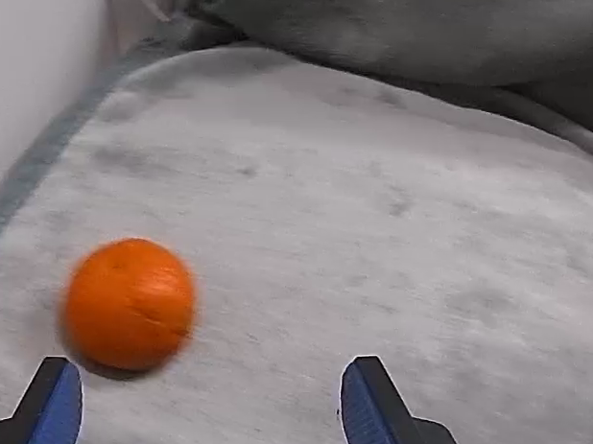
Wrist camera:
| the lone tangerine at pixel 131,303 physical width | 4 cm |
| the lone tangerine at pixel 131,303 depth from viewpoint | 16 cm |
